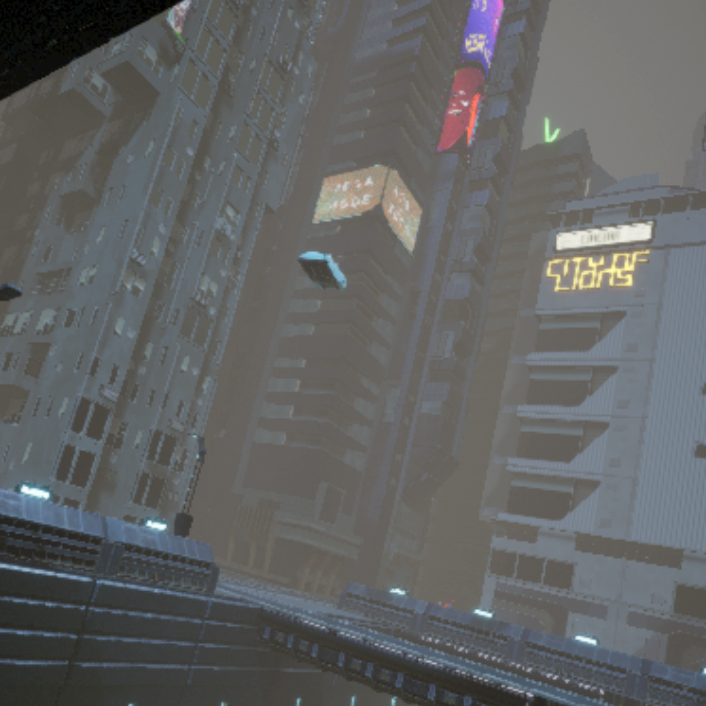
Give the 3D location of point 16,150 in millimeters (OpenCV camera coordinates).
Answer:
(-27427, -16231, 48645)

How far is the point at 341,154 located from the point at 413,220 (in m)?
11.1

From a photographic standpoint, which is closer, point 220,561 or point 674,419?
point 220,561

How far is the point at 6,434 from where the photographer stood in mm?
38699

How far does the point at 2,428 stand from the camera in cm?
3921

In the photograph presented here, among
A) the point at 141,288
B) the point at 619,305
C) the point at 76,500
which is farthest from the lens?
the point at 619,305

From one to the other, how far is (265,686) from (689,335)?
2124 inches

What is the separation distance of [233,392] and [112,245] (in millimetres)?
26512

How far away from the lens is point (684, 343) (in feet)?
208

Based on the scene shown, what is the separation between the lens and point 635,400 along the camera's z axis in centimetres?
6314

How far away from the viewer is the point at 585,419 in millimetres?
64448

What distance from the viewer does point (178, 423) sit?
40316 mm

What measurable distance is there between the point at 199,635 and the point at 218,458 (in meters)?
36.3

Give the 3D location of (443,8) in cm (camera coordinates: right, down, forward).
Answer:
(978, -3948, 7990)

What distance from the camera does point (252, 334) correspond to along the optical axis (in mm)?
64209

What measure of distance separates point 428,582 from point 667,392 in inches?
1433

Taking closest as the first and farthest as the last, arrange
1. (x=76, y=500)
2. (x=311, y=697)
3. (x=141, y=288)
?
1. (x=311, y=697)
2. (x=76, y=500)
3. (x=141, y=288)

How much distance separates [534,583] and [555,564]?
2.70 meters

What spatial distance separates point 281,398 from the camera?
205 feet

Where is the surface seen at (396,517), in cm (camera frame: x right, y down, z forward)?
(442, 1762, 6338)

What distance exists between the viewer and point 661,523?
2250 inches

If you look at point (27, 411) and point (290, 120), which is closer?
point (27, 411)

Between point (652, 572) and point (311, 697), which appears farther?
point (652, 572)
